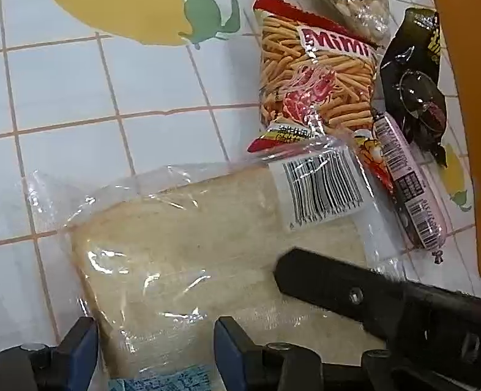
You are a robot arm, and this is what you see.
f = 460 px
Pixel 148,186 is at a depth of twenty centimetres.
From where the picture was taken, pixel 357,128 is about twenty-two centimetres away.
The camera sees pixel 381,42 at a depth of twenty-five centimetres.
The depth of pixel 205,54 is twenty-four centimetres.
